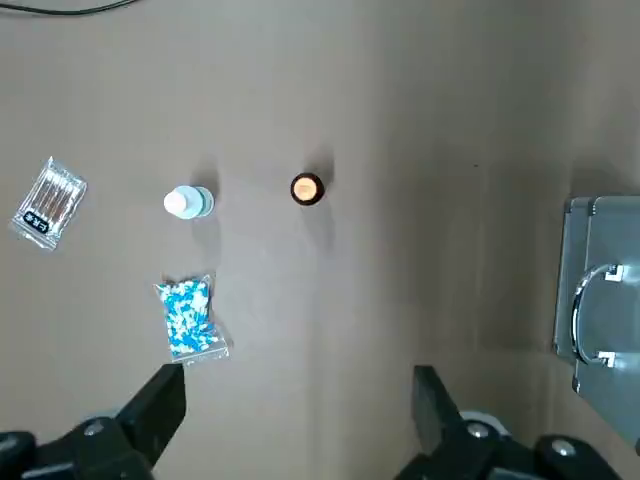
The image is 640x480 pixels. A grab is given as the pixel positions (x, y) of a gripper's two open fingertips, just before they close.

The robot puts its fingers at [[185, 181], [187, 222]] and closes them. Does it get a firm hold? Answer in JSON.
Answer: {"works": true}

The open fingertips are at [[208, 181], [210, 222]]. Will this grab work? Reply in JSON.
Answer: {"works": false, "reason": "misses"}

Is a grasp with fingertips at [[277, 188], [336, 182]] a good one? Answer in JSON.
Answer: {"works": true}

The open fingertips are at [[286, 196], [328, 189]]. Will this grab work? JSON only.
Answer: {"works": true}

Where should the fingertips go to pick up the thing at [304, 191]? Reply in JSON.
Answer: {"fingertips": [[286, 189], [327, 190]]}

